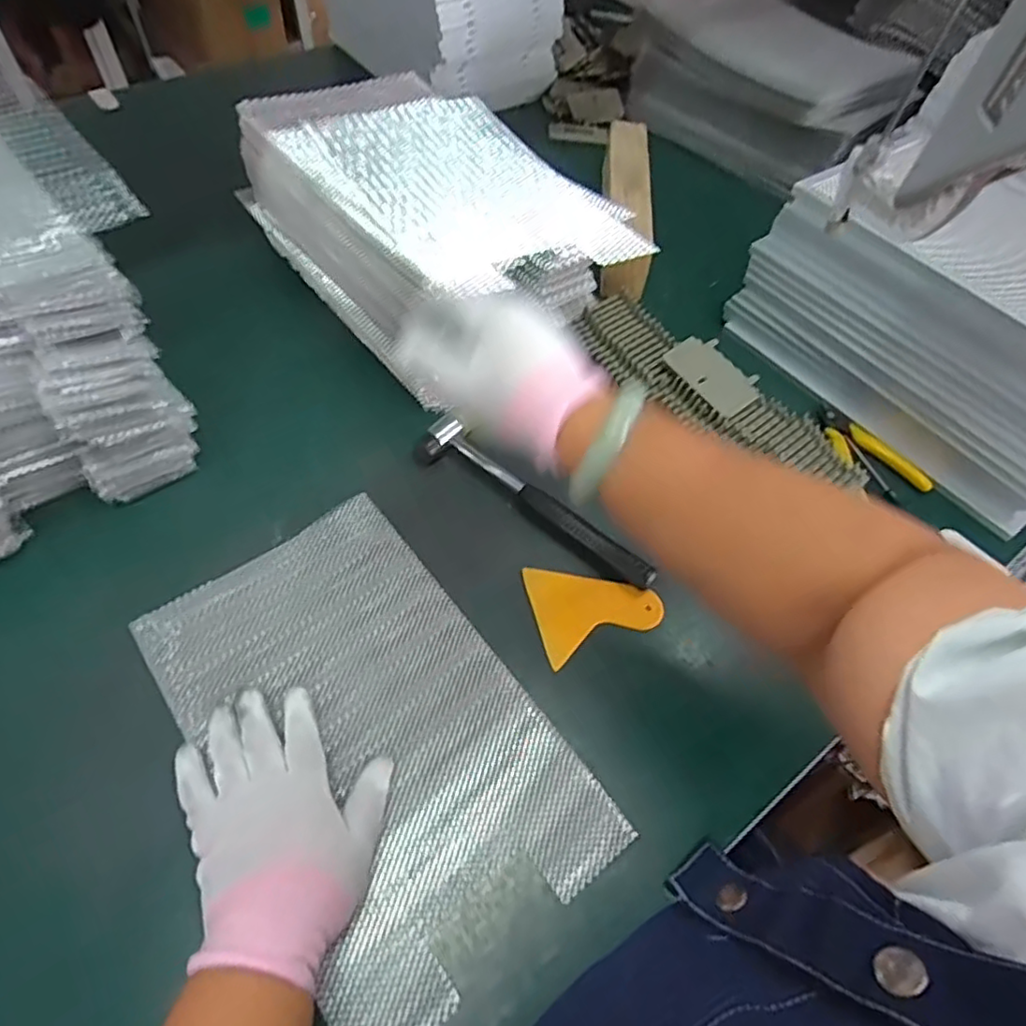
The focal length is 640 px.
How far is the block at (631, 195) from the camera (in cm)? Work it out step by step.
Edges: (630, 121), (625, 298)
Physical size ≈ 21.0 cm
Size in the image = √((630 - 625)² + (298 - 121)²) = 177 px
Depth = focal length × physical size / size in the image = 640 × 21.0 / 177 = 75.9 cm
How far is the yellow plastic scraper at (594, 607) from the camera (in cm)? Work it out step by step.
Edges: (532, 613), (664, 613)
Physical size ≈ 10.5 cm
Size in the image = 664 - 532 = 132 px
Depth = focal length × physical size / size in the image = 640 × 10.5 / 132 = 50.9 cm
